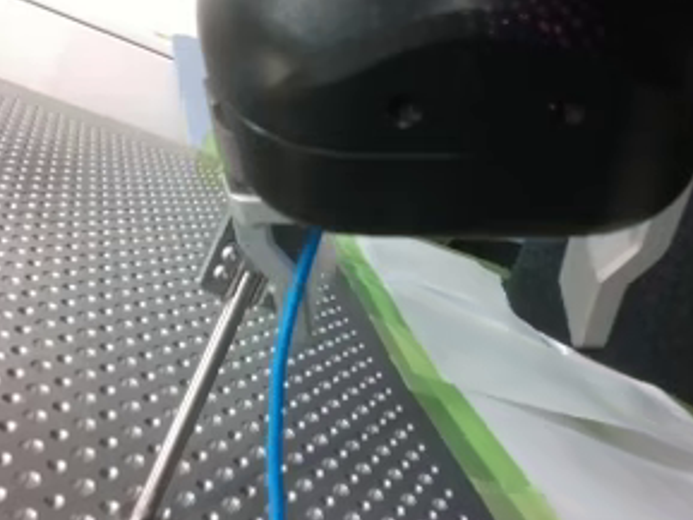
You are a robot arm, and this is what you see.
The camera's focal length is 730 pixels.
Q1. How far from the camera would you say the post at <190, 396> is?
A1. About 25.7 centimeters from the camera.

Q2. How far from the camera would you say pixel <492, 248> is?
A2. About 106.6 centimeters from the camera.

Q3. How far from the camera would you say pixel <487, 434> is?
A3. About 48.3 centimeters from the camera.

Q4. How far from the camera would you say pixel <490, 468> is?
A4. About 43.8 centimeters from the camera.

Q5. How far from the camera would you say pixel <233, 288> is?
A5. About 24.5 centimeters from the camera.

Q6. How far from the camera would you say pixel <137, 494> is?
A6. About 29.4 centimeters from the camera.

